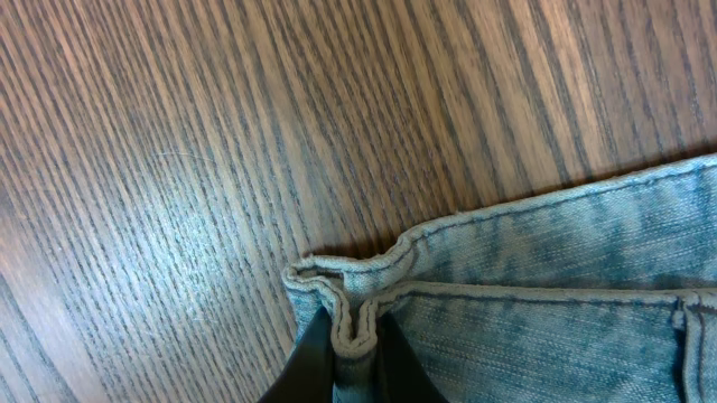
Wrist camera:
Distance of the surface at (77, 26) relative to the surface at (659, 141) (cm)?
15.5 cm.

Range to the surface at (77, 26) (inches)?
3.9 in.

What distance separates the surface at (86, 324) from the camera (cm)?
11.2 cm.

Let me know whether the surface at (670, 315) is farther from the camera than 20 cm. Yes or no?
No.

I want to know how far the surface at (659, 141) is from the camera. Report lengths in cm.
8.9 cm.

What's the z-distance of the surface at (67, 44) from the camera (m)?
0.099 m.

